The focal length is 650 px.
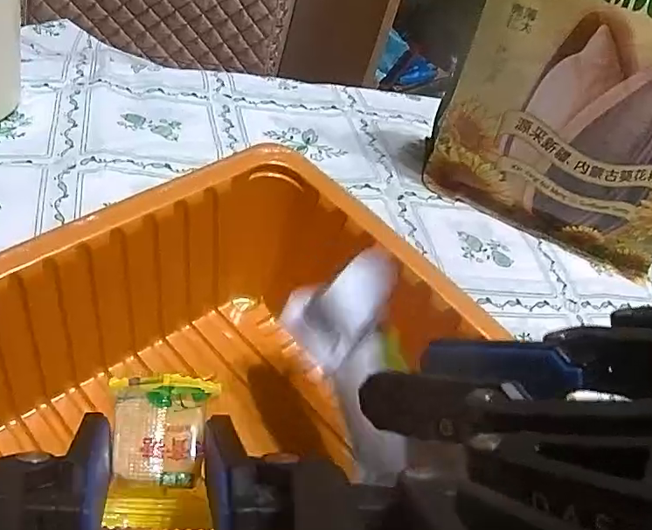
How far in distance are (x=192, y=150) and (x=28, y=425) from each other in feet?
0.646

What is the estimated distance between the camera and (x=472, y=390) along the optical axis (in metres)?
0.169

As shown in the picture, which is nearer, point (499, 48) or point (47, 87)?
point (499, 48)

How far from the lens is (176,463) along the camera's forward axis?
14.0 cm

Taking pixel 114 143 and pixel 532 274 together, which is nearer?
pixel 114 143

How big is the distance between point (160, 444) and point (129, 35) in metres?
0.946

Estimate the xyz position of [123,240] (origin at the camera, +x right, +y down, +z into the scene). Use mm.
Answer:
(-75, -9, 235)

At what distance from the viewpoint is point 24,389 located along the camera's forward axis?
22.7cm

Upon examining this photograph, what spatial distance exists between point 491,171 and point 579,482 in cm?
31.0

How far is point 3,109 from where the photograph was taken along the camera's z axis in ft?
1.134

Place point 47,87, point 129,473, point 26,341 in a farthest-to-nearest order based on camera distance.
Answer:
point 47,87 > point 26,341 > point 129,473

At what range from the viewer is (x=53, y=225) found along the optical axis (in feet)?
0.981

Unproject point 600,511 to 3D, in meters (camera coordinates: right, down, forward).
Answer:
(0.056, 0.046, 0.112)

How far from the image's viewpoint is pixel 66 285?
0.221m

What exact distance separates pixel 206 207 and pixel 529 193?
9.13 inches

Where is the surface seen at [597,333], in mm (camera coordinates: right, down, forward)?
(81, 19, 180)

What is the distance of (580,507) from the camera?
117mm

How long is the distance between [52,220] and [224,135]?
0.133m

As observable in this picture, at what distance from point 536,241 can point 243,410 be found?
0.245 m

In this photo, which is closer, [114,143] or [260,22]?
[114,143]

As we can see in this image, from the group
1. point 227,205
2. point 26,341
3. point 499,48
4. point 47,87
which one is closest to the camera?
point 26,341

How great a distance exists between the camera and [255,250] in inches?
11.64

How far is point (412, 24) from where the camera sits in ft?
3.355
